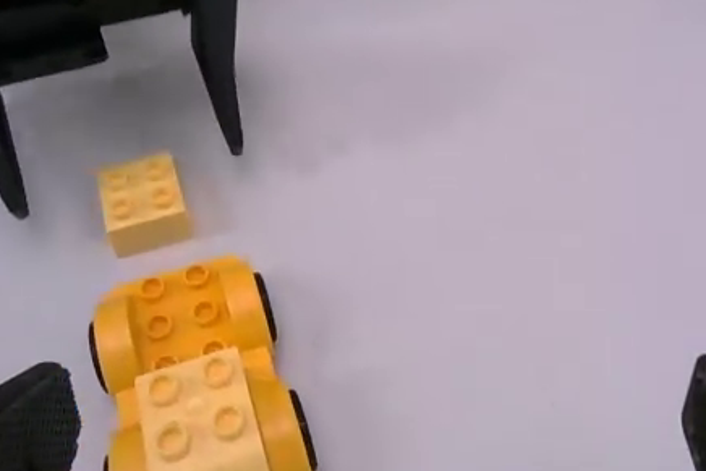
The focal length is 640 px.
If the gripper moves 30cm in the direction it points, is it still short of the block seen at column 140, row 191, or not?

nope

Are the gripper and the block seen at column 140, row 191 aligned to within 4.6cm?

nope

